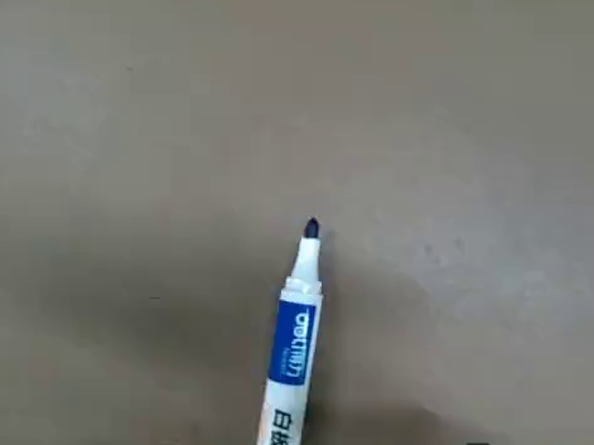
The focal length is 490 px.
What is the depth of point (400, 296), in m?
0.179
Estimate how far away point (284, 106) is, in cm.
18.0
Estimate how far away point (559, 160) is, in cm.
17.9
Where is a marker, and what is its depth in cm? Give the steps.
Pixel: (285, 377)
Edges: (264, 396), (306, 403)
Span in the image = √((306 - 264)² + (403 - 396)²) = 43 px
Actual span ≈ 1.5 cm
Distance = focal length · actual span / span in the image = 490 · 1.5 / 43 = 17.1 cm
